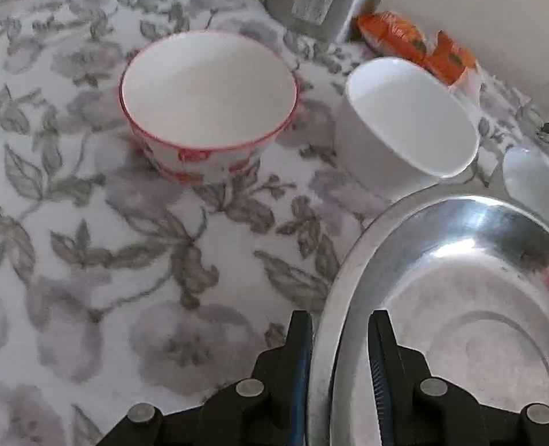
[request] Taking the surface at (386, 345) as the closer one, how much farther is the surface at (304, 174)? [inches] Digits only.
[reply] 6.7
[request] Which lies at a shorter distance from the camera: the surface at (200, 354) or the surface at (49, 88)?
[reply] surface at (200, 354)
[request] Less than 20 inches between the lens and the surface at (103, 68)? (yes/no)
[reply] yes
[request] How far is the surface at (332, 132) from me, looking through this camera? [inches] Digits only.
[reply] 11.4
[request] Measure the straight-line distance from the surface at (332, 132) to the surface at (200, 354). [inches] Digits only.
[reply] 8.0
